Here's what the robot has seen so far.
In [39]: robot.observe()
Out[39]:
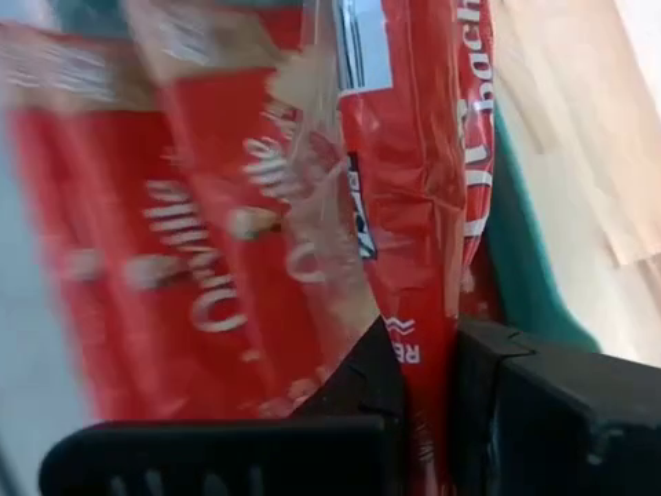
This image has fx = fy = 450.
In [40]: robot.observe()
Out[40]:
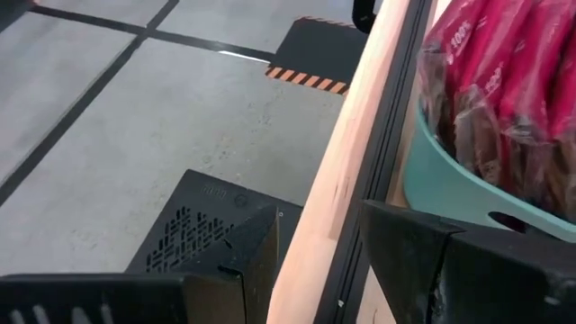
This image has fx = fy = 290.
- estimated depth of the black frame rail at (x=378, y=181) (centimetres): 18
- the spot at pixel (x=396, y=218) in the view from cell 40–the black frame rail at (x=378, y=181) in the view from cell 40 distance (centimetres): 10
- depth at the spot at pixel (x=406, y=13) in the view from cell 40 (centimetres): 24
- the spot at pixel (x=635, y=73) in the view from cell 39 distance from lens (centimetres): 19
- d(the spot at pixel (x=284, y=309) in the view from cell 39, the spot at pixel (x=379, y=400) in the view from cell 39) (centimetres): 9
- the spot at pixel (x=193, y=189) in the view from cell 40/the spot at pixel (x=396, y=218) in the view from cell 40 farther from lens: spot at pixel (x=193, y=189) in the view from cell 40
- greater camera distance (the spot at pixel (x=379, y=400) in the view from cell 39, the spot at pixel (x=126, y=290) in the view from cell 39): spot at pixel (x=126, y=290) in the view from cell 39
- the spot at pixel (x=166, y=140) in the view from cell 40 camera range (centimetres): 119
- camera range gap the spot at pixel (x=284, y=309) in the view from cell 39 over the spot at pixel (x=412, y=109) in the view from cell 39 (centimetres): 8
